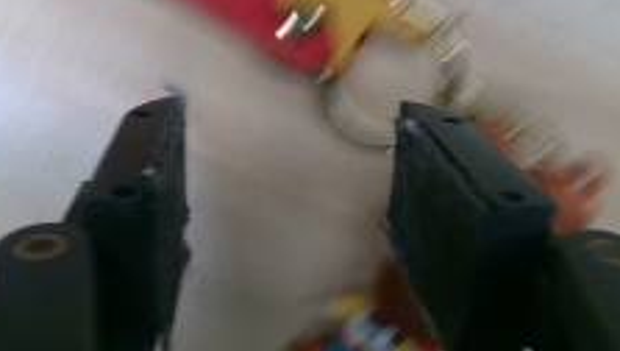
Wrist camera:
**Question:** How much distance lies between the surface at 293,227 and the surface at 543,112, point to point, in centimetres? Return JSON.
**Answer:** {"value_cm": 7.0}

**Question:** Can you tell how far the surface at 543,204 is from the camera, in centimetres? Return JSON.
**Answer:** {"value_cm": 7.5}

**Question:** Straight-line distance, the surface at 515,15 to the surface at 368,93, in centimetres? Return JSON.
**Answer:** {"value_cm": 4.0}

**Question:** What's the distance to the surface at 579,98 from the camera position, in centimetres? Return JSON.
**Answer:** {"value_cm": 15.9}

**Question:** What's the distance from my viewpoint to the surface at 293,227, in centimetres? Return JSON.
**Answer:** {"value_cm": 16.0}

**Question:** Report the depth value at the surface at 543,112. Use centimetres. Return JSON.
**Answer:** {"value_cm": 15.9}

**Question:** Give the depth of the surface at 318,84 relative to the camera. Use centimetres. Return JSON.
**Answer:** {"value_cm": 14.8}

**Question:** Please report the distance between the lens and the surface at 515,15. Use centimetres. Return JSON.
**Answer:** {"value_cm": 15.1}

